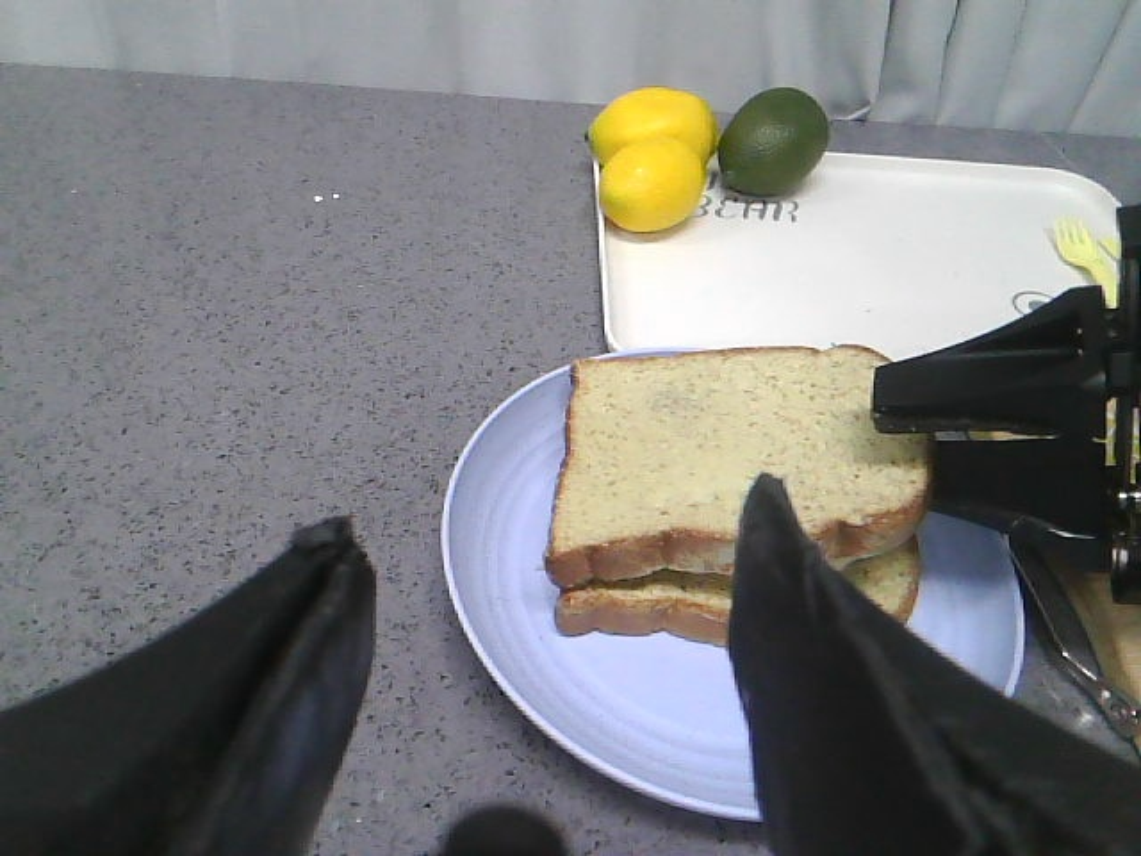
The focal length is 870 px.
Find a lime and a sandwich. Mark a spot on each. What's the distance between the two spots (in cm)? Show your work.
Lime: pixel (774, 141), depth ~ 57.6 cm
Sandwich: pixel (696, 610), depth ~ 32.7 cm
Difference in the image plane ~ 26.0 cm
Depth difference = 57.6 - 32.7 = 24.9 cm
Total distance = sqrt(difference in the image plane**2 + depth difference**2) = sqrt(26.0**2 + 24.9**2) = 36.0 cm
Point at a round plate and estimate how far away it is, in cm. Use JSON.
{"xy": [535, 589], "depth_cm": 34.4}
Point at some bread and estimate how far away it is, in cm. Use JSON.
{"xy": [721, 446], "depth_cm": 34.4}
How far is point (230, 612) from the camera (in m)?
0.086
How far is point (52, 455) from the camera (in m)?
0.384
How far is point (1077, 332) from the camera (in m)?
0.279
